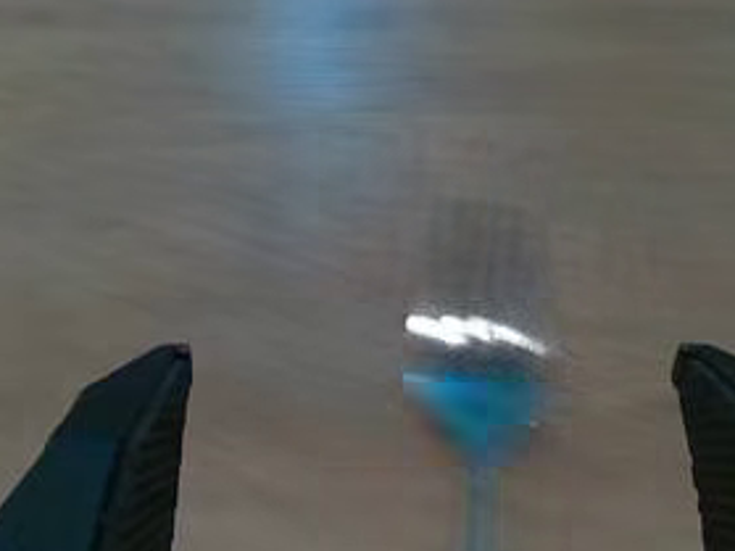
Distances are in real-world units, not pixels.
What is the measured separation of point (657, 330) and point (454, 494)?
60mm

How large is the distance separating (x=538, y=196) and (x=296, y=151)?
5.9 centimetres

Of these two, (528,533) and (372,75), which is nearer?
(528,533)

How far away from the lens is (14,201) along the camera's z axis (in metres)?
0.241

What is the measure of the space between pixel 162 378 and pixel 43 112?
18.8cm

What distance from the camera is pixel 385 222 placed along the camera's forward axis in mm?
240

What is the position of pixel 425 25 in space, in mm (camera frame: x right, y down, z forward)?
(16, -71, 303)

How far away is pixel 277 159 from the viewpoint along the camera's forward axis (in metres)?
0.255

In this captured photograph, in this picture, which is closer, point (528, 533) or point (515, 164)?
point (528, 533)

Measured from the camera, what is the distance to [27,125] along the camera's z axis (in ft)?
0.861

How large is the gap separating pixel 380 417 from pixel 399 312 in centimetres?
2.8

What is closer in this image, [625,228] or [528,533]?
[528,533]

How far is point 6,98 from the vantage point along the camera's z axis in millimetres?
271

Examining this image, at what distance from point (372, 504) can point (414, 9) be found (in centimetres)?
17.2

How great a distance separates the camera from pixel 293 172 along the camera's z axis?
252 mm

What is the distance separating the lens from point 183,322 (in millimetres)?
215

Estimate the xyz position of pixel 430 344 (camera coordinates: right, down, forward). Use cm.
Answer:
(1.2, 1.3, 21.3)

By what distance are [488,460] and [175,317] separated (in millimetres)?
69

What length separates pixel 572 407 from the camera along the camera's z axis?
0.665 feet

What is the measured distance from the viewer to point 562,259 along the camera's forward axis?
233mm

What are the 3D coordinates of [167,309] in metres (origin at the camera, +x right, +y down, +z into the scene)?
(-0.041, 0.007, 0.218)
